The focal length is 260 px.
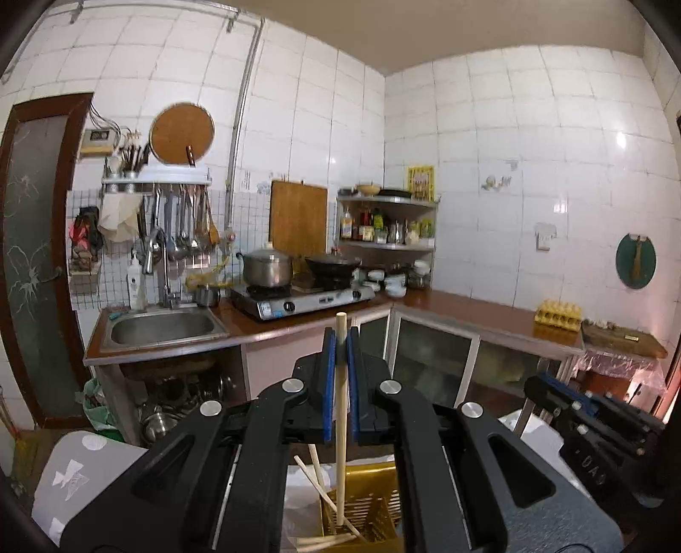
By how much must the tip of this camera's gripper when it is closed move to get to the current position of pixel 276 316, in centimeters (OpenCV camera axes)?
(-26.4, 15.2, 92.4)

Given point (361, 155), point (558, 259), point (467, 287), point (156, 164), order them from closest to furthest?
point (156, 164)
point (558, 259)
point (467, 287)
point (361, 155)

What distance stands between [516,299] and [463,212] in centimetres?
71.4

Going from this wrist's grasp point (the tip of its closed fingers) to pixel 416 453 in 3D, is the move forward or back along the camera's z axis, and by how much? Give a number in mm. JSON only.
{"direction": "back", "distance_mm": 80}

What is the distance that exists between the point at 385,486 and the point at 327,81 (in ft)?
7.24

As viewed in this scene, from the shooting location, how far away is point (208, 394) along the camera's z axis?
3.799 feet

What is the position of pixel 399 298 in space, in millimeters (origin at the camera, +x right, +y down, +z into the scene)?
(367, 173, 1597)

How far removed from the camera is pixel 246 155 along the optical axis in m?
1.36

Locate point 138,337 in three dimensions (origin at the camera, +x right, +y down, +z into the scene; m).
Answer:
(-0.752, 0.249, 0.747)

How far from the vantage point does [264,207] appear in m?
1.50

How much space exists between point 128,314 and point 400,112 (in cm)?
245.1

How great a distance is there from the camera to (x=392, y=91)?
6.610ft

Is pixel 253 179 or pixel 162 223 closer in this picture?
pixel 162 223

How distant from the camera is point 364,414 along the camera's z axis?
0.07m

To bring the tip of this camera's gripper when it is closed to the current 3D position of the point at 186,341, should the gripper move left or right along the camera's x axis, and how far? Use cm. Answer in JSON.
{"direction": "left", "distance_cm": 53.2}

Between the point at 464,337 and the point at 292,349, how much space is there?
83.9cm

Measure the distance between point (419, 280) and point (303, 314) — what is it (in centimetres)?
101.4

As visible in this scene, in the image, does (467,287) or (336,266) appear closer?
(336,266)

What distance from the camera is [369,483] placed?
8.53 inches

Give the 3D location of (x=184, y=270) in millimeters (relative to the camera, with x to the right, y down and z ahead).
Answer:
(-804, -1, 1185)

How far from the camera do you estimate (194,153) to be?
3.730 ft

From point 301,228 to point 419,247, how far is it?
829mm

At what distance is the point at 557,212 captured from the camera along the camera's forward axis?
3.931 ft

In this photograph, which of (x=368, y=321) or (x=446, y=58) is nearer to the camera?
(x=368, y=321)

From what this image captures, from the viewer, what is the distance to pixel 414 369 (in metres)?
1.47

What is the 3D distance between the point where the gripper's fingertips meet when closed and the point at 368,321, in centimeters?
130.5

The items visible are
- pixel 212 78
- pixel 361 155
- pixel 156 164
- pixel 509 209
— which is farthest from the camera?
pixel 361 155
